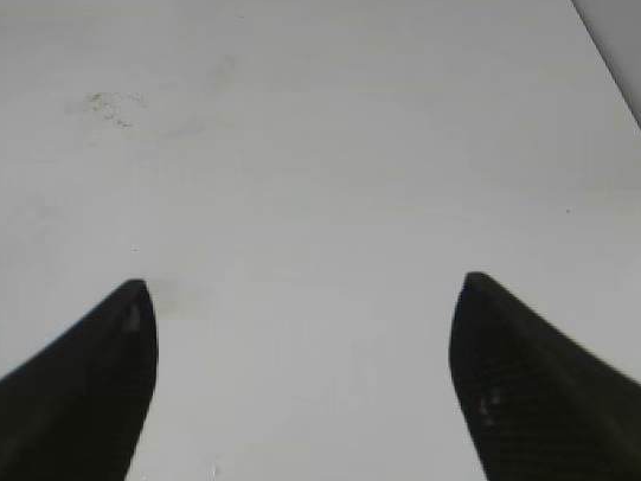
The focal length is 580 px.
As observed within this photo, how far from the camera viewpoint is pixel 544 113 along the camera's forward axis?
0.464m

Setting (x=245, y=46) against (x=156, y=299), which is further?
(x=245, y=46)

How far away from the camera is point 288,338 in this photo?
352mm

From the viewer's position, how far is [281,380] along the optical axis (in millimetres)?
338

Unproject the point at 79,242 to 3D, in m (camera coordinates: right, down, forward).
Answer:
(-0.160, 0.001, 0.387)

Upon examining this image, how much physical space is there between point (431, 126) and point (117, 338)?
392mm

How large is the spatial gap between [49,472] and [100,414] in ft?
0.062

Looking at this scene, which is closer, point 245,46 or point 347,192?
point 347,192

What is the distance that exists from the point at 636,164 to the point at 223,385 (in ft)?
1.104

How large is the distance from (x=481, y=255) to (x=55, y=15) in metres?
0.433

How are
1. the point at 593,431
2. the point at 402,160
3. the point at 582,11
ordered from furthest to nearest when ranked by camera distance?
the point at 582,11
the point at 402,160
the point at 593,431

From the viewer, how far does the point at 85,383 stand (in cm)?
8.4

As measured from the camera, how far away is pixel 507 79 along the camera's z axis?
48.6 cm

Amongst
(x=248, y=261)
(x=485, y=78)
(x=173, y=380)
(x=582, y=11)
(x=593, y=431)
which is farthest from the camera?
(x=582, y=11)

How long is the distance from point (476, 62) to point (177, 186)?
0.278m

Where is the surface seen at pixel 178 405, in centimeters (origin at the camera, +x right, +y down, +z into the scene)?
(-7.9, 9.1, 32.9)

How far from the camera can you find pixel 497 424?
105mm

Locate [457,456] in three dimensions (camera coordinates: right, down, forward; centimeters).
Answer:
(7.2, 11.4, 31.7)

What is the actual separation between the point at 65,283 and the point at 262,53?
0.837ft

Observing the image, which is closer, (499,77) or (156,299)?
(156,299)

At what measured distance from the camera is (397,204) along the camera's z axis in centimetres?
41.0

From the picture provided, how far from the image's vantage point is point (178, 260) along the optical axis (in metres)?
0.381

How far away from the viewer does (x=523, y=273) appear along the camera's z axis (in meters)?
0.380
